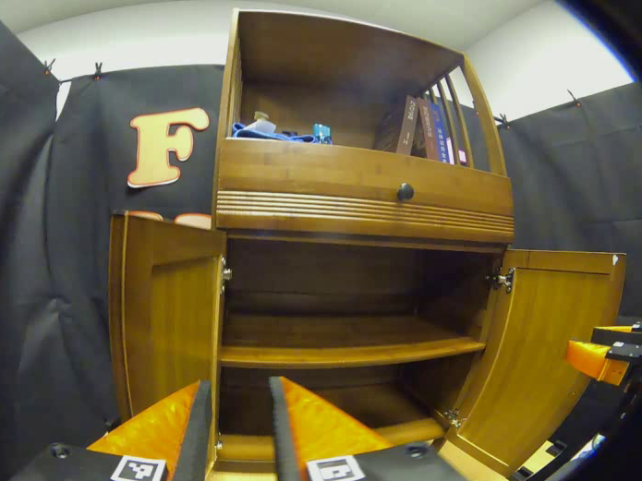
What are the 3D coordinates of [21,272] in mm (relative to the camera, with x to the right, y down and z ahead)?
(-865, 110, 531)

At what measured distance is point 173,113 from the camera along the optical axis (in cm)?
85.0

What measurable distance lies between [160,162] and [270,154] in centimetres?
61.3

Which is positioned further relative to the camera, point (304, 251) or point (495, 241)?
point (304, 251)

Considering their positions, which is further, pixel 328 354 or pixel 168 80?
pixel 168 80

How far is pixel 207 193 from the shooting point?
86.1 centimetres

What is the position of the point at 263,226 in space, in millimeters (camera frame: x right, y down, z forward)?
(-81, -22, 414)

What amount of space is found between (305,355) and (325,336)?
0.112 metres

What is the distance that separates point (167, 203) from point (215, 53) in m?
0.802

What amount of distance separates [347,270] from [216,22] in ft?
4.518

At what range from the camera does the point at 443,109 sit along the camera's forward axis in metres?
0.719

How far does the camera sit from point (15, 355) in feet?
1.489

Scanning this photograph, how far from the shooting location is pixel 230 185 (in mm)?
406

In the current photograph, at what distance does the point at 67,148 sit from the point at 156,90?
415mm

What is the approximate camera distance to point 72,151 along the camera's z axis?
72.0cm

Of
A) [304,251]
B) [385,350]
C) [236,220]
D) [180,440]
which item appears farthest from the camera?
[304,251]

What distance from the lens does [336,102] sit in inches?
34.30

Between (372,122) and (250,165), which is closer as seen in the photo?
(250,165)

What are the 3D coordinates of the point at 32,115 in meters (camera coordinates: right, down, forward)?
(-0.898, -0.501, 0.536)

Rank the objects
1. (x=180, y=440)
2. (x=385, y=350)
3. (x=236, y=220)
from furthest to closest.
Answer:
(x=385, y=350) > (x=236, y=220) > (x=180, y=440)

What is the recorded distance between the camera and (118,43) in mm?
820

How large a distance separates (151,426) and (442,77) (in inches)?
40.85

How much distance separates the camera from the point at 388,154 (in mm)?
462
